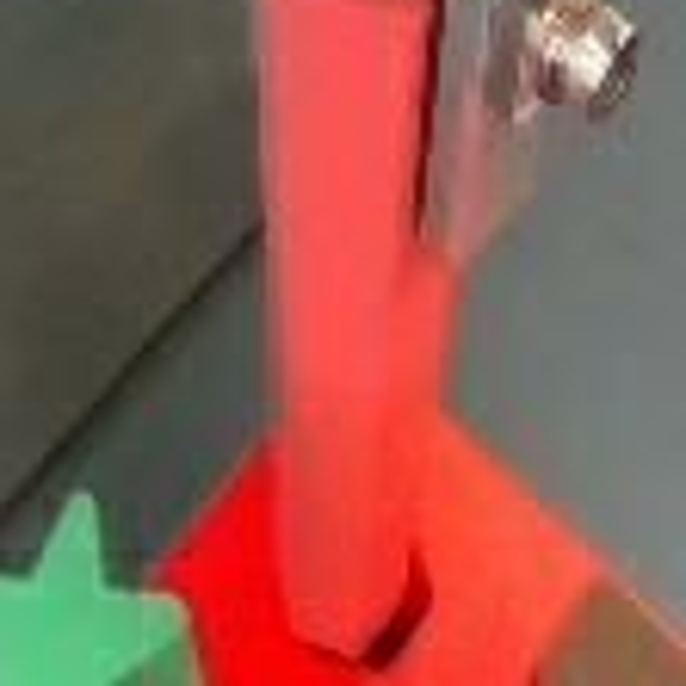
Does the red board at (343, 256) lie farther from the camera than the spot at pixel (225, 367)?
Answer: no
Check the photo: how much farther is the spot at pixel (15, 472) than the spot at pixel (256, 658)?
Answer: 2.6 inches
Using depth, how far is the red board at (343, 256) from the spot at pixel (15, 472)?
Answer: 7.6 inches
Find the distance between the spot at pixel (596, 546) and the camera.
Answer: 12.1 inches
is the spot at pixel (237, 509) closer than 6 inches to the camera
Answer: no
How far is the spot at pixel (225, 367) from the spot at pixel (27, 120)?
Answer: 3.5 inches
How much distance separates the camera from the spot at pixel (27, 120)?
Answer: 12.0 inches
